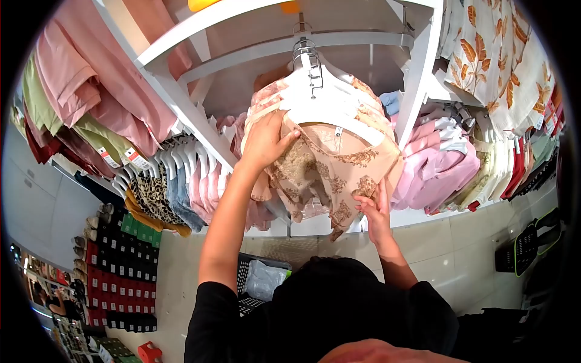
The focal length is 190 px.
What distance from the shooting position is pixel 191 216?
30.39 inches

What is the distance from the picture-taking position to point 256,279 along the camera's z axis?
48.89 inches

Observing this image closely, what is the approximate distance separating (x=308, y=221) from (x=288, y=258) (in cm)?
34.2

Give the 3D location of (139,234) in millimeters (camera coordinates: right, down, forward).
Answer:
(-1537, 586, 1411)

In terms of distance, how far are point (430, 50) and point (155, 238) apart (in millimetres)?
2410

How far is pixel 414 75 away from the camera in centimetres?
28.5

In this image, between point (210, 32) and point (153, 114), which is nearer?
point (153, 114)

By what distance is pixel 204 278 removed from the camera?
27.8cm

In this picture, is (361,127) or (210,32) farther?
(210,32)

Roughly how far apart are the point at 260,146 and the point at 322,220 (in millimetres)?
1109

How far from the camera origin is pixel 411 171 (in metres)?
0.497

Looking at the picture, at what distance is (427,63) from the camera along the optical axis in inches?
8.89

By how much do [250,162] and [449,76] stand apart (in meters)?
0.448

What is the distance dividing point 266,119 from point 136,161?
0.374 meters

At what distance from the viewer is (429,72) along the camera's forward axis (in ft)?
0.790

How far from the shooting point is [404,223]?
1.218m

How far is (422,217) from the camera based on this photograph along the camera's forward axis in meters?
1.140

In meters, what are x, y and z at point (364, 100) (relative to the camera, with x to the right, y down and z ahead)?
(0.191, -0.193, 0.410)

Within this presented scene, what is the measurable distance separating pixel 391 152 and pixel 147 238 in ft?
7.324

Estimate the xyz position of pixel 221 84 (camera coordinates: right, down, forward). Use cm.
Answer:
(-26.1, -36.3, 62.9)
